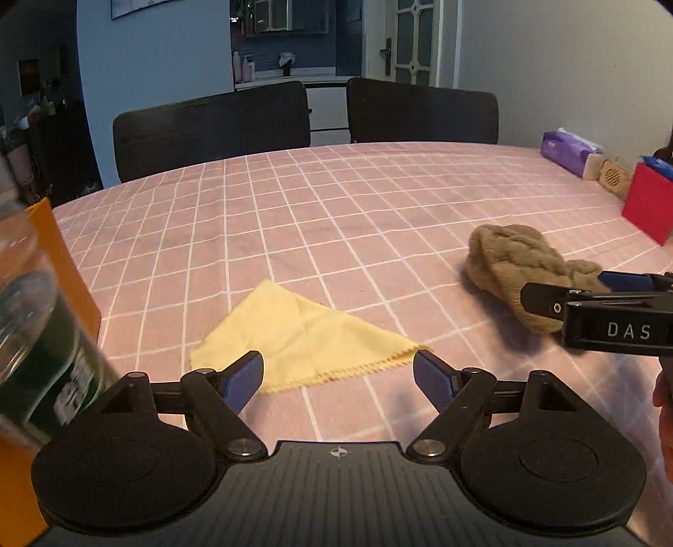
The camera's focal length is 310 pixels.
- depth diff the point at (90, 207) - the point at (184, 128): -10.5cm.
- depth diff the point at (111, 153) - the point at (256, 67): -44.0cm.
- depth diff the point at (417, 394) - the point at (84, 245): -13.4cm.
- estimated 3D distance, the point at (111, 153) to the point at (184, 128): 143.9cm.
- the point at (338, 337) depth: 21.3cm.
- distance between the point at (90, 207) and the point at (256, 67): 200.3cm.
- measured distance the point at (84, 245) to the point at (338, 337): 36.2cm.
